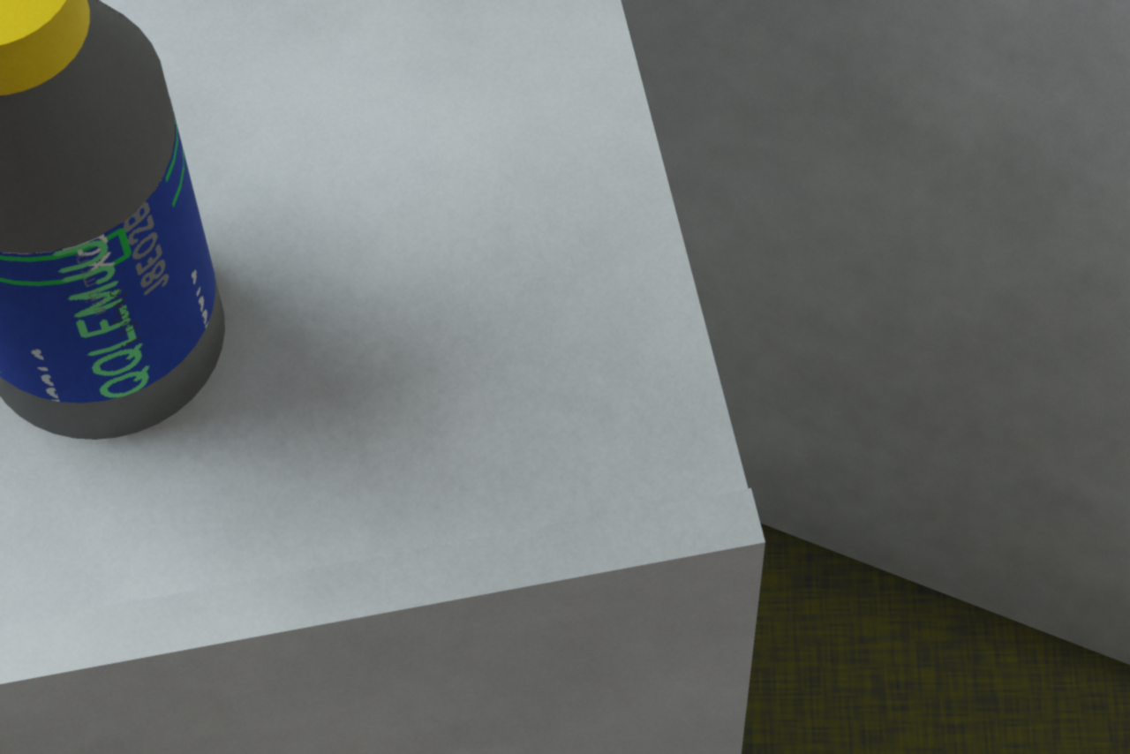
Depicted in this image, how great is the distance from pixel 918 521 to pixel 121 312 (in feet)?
2.229

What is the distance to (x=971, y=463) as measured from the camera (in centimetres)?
105.2

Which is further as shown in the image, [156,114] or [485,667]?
[485,667]

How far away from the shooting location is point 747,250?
990 mm

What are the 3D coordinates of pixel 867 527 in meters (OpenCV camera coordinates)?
(0.133, 0.066, 1.136)

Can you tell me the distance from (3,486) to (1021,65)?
0.428 meters

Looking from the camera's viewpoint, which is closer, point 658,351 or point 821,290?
point 658,351

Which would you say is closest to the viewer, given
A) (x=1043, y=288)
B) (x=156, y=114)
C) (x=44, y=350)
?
(x=156, y=114)

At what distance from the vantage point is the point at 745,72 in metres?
0.895

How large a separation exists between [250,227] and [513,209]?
55 millimetres

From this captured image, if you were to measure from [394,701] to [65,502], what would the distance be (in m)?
0.079

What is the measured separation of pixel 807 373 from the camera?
3.435 feet

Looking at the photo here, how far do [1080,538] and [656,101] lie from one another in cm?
27.7

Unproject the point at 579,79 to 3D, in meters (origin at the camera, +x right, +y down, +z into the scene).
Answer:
(0.003, -0.064, 0.555)

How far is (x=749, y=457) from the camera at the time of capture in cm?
112.9

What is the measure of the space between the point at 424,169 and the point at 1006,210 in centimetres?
39.8

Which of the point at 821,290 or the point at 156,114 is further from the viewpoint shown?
the point at 821,290

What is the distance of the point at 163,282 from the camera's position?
0.481 m

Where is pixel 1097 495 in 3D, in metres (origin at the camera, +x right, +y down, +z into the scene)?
(0.212, 0.047, 1.031)

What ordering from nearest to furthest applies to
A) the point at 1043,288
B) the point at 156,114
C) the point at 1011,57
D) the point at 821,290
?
the point at 156,114
the point at 1011,57
the point at 1043,288
the point at 821,290

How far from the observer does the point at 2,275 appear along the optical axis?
1.515 feet

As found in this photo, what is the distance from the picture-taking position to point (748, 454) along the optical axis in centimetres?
112.6

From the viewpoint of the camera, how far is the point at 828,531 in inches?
45.47
